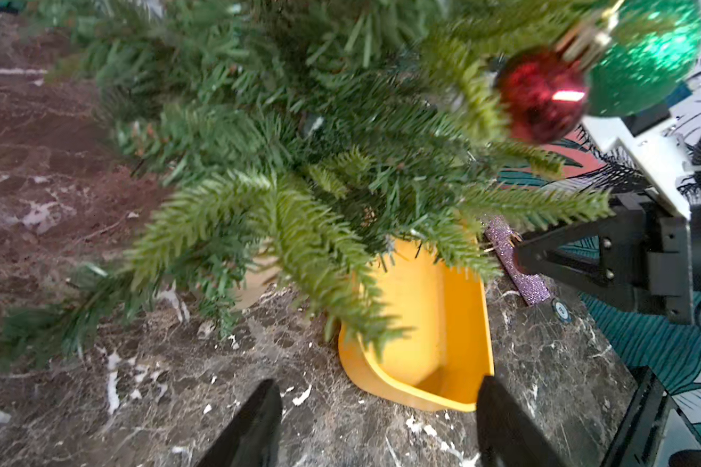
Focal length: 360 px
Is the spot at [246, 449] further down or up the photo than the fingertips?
down
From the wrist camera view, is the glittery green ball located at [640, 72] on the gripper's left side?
nope
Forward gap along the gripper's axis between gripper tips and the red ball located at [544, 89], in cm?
approx. 4.1 centimeters
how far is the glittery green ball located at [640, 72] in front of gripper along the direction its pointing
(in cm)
approx. 7.8 centimeters
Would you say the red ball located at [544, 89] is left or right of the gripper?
right
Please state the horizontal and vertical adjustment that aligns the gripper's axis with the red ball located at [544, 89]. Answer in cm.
right: 4.7 centimeters and up: 6.7 centimeters
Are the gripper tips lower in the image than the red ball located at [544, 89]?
yep
